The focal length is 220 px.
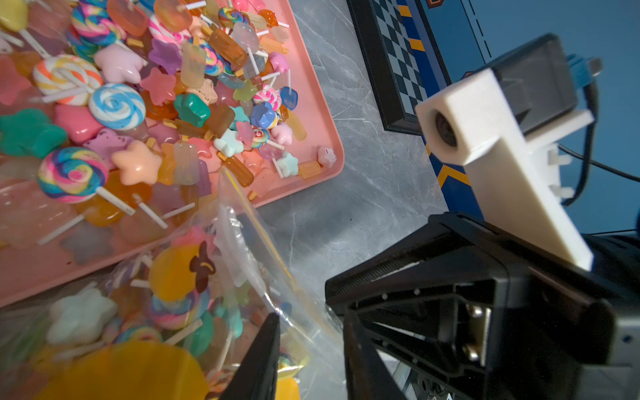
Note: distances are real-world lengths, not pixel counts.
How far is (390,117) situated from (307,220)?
258 mm

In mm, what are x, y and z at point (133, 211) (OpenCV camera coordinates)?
(-99, 8, 123)

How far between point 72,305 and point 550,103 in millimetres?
221

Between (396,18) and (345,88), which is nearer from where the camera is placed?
(345,88)

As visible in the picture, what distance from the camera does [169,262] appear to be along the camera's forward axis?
0.111 m

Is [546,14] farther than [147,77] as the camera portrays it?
Yes

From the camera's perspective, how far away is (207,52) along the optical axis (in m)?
0.169

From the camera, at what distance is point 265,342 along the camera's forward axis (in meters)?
0.075

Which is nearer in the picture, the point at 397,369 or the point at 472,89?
the point at 472,89

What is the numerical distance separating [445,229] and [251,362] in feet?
0.397

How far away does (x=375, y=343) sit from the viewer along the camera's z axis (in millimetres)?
123

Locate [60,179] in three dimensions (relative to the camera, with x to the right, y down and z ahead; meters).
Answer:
(-0.124, -0.008, 0.110)

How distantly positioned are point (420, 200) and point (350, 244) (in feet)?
0.738

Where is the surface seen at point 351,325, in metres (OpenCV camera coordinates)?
(0.015, 0.046, 0.086)

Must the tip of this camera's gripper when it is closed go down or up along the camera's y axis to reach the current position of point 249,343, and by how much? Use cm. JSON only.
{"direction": "down", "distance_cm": 2.1}

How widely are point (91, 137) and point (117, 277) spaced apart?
7.8 centimetres

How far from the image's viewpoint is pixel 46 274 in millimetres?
112

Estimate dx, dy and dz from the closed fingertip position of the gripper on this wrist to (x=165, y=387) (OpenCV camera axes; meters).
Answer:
(-0.064, 0.027, 0.002)

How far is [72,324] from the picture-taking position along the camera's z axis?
10.0cm

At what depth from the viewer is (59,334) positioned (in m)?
0.096

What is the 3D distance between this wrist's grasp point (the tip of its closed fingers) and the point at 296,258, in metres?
0.119

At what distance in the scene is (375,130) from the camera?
374 millimetres

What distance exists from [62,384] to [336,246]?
20.6 cm

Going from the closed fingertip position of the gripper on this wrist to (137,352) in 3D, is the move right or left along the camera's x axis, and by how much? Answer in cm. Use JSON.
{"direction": "left", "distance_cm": 7.7}

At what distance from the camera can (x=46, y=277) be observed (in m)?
0.111

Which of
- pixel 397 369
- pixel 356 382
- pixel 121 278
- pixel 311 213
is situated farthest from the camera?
pixel 397 369

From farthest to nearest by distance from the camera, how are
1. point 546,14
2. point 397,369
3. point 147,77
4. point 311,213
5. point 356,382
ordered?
point 546,14, point 397,369, point 311,213, point 147,77, point 356,382
